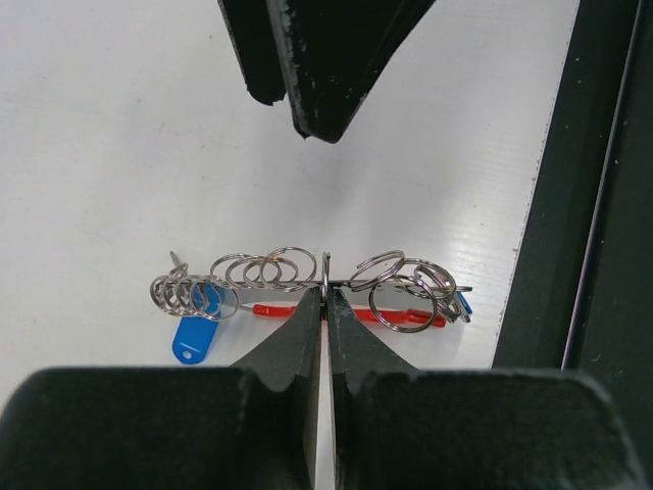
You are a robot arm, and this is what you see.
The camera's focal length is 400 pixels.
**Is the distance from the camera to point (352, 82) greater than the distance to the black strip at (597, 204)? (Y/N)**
N

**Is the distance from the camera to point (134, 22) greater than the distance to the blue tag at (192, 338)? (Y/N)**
Y

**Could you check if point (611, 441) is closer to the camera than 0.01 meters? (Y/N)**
N

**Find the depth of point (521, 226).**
22.9 centimeters or so.

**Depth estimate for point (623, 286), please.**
Maybe 20.8 centimeters.

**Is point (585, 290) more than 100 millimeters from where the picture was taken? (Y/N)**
Y

